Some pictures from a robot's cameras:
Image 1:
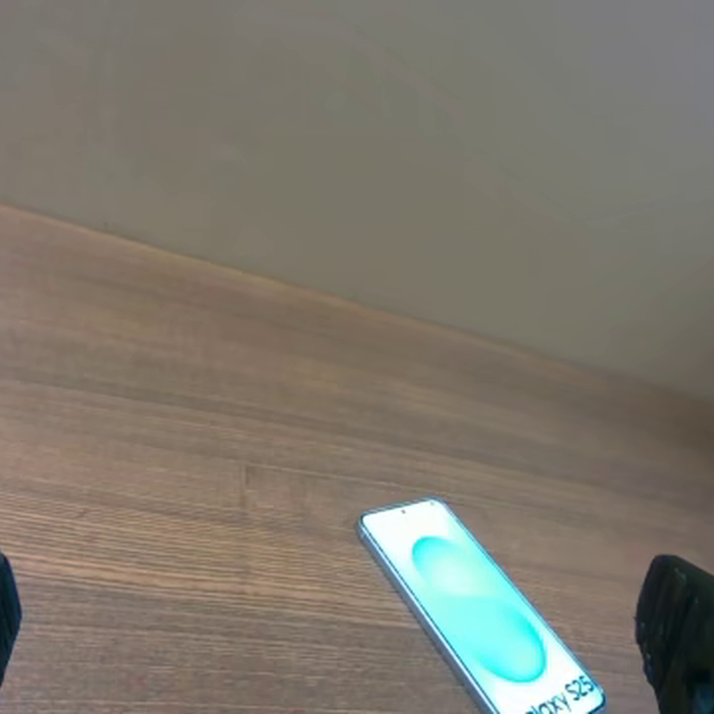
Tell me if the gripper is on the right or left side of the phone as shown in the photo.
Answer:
Left.
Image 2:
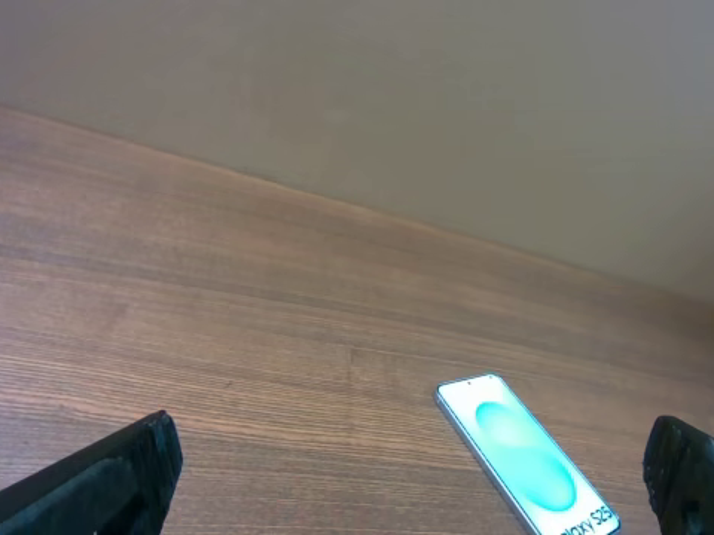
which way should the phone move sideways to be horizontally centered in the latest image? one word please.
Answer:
Left.
